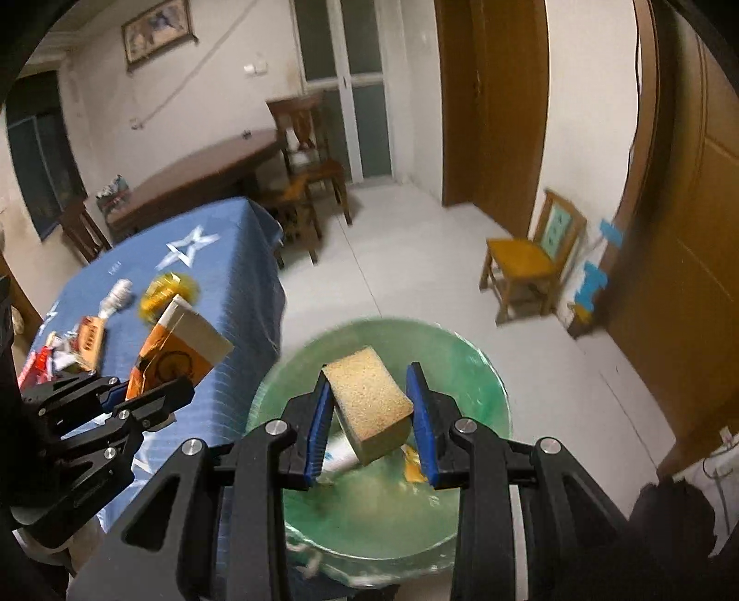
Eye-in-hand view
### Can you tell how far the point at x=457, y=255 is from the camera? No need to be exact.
60 inches.

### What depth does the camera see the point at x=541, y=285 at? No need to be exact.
45 inches.

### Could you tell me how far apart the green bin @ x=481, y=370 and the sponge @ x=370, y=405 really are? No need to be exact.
7 inches.

